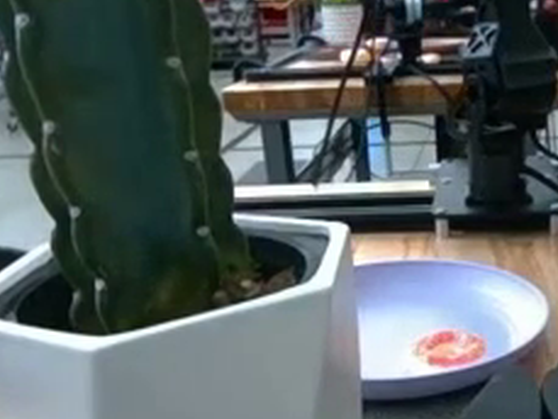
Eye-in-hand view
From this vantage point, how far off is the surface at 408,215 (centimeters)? 74.6 cm.
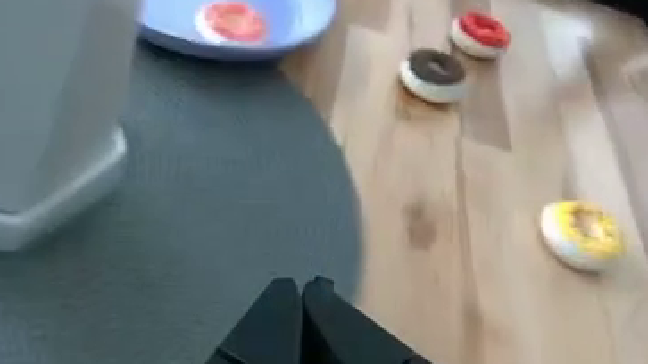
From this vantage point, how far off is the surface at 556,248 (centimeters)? 36.5 cm.
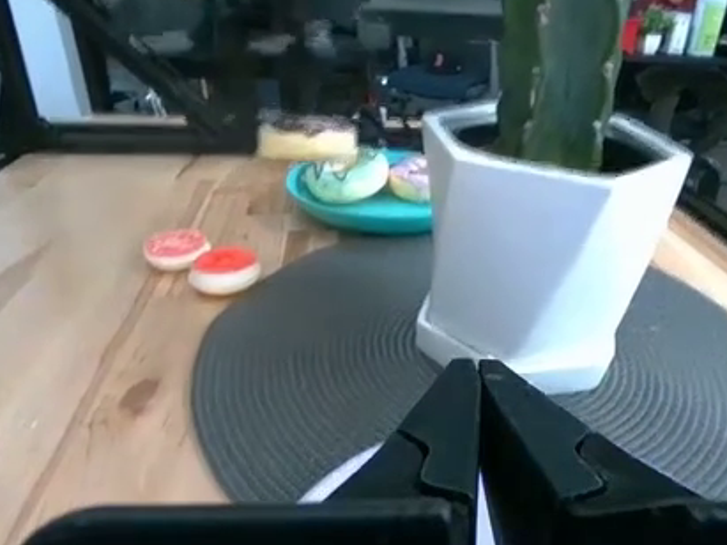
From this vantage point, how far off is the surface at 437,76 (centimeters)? 290.8 cm.
